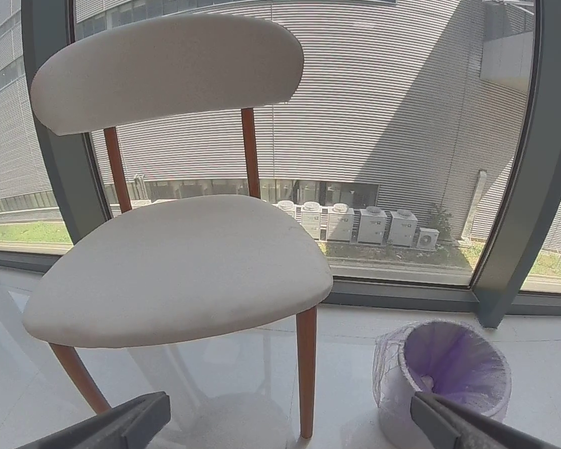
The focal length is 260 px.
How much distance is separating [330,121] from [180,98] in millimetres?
406

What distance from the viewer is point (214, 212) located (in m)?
0.43

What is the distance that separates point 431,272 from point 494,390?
1.874ft

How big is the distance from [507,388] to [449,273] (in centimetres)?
58.9

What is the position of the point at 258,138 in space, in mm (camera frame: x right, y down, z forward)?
(-64, -250, 751)

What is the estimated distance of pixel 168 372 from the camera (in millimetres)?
596

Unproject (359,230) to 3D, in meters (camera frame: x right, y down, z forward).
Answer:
(0.255, 0.017, 0.825)

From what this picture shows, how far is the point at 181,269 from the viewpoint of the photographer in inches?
11.01

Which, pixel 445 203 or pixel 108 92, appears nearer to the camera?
pixel 108 92

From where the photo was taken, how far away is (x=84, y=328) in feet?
0.67

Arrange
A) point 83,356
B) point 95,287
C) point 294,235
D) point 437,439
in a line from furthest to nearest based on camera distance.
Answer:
point 83,356 > point 294,235 > point 95,287 > point 437,439

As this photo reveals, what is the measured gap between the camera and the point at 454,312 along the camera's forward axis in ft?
2.57

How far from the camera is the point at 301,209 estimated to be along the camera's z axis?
2.710 feet

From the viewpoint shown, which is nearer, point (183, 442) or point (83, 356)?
point (183, 442)

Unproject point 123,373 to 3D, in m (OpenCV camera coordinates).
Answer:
(-0.444, 0.399, 0.580)

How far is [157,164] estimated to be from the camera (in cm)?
81.7

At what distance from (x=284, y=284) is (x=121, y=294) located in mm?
173

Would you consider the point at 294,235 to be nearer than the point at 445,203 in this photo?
Yes

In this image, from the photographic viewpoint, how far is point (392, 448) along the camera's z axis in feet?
1.33

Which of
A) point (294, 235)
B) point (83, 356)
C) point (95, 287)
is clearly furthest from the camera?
point (83, 356)

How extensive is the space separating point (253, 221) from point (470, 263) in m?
0.83

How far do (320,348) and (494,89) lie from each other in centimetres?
88.5

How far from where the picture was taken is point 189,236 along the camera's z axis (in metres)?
0.36
